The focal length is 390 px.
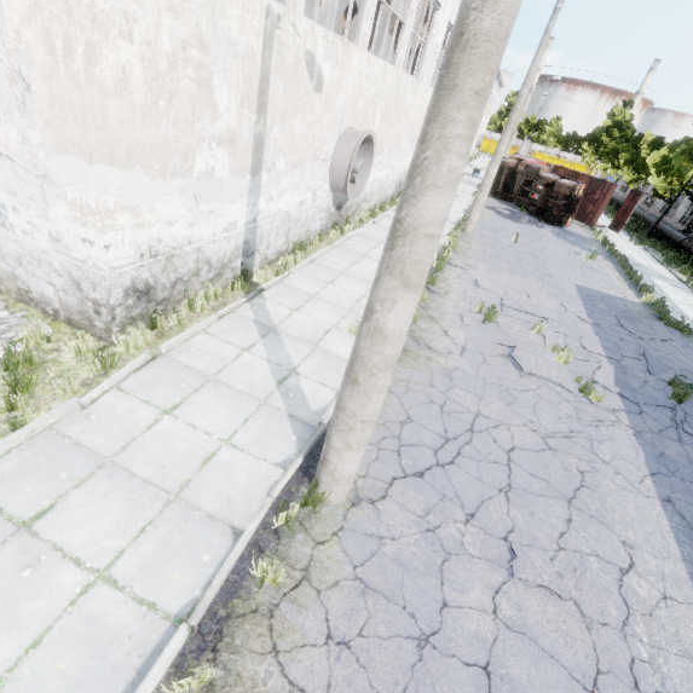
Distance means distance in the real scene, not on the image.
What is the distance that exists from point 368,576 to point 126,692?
239cm

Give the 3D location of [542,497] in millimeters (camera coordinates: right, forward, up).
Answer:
(3006, 5947, -2316)

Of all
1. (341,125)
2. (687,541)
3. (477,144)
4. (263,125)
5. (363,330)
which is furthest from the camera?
(477,144)

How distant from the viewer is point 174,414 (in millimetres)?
5651

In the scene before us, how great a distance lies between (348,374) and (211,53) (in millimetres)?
5657

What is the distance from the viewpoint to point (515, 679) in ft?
12.8

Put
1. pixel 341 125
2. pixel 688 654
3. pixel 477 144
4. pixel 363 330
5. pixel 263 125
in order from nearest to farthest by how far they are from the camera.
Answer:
1. pixel 363 330
2. pixel 688 654
3. pixel 263 125
4. pixel 341 125
5. pixel 477 144

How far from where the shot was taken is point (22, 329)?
5.89 metres

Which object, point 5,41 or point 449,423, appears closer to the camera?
point 5,41

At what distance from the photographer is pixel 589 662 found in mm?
4175

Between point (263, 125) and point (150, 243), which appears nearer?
point (150, 243)

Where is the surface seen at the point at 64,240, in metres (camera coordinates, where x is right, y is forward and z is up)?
(-4.22, 5.79, 1.60)

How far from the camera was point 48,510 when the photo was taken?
4.18 metres

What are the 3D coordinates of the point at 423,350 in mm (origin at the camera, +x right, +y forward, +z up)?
(1753, 8769, -78)

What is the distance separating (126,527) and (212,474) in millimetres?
1062

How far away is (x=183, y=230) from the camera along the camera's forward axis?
6.96m

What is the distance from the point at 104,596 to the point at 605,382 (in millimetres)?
10472

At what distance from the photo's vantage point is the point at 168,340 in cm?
700

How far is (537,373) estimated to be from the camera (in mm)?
8891

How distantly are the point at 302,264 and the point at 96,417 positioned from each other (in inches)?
272

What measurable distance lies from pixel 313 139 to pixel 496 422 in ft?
27.3

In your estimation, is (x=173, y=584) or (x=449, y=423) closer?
(x=173, y=584)

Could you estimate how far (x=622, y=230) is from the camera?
31.6m
